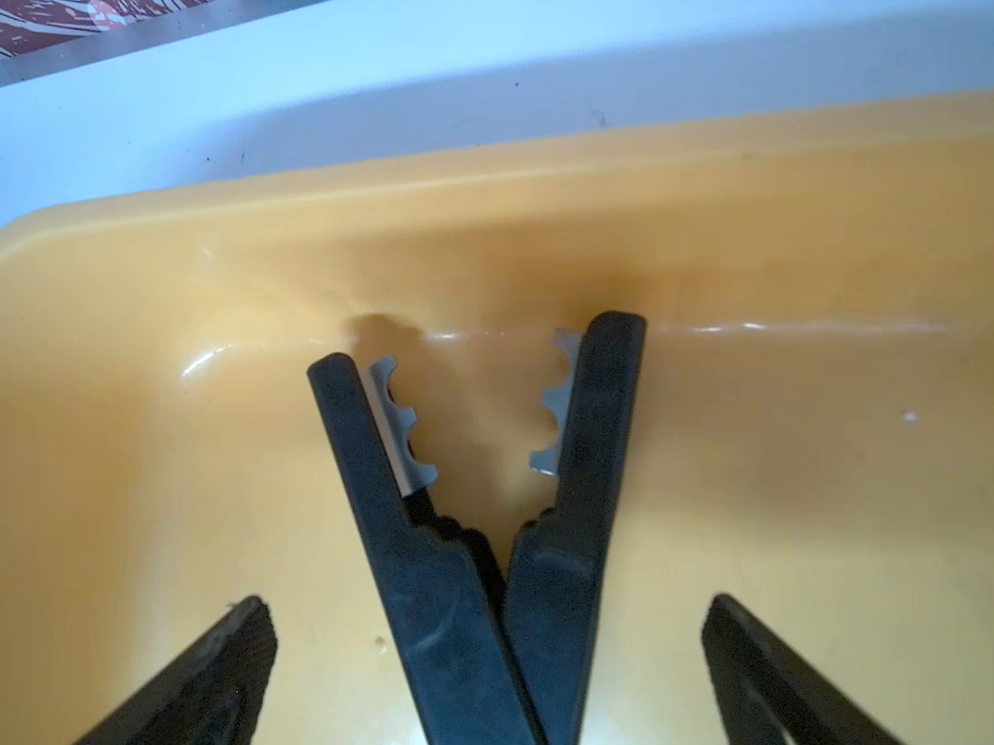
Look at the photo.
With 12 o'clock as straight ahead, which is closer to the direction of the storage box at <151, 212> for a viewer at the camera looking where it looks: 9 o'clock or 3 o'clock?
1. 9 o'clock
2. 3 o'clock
1

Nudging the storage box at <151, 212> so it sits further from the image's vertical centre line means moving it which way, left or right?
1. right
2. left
2

